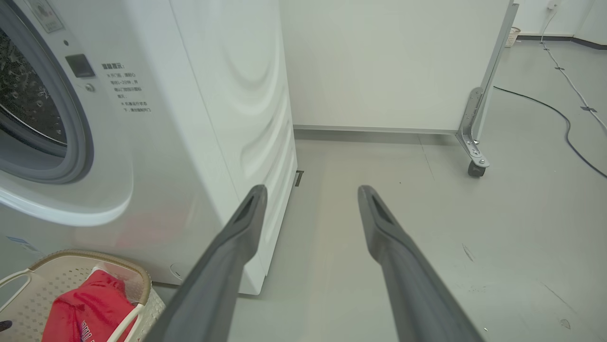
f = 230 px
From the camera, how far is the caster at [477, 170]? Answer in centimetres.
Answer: 72
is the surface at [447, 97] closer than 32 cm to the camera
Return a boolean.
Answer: False
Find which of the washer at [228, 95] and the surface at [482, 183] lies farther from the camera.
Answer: surface at [482, 183]
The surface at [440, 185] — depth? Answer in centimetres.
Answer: 73
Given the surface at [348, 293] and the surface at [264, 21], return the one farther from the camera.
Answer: surface at [348, 293]
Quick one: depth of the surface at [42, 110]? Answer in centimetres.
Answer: 36
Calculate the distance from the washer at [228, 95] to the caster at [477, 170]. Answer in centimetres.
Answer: 77
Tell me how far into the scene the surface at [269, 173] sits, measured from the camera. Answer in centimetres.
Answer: 51
